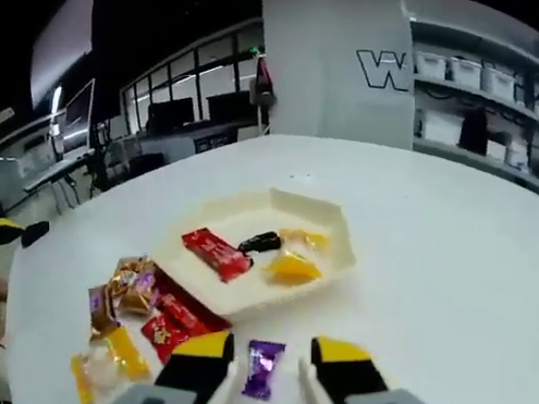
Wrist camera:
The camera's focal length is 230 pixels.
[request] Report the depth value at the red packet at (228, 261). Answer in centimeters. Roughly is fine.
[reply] Approximately 22 cm.
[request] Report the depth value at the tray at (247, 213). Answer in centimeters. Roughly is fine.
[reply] Approximately 33 cm.
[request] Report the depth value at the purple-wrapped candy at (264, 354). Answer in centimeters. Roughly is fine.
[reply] Approximately 14 cm.
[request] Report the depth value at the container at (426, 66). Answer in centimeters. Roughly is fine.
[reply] Approximately 116 cm.
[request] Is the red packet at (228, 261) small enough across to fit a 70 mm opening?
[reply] Yes
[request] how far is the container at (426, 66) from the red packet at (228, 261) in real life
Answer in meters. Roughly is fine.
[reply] Best guess: 2.13 m.
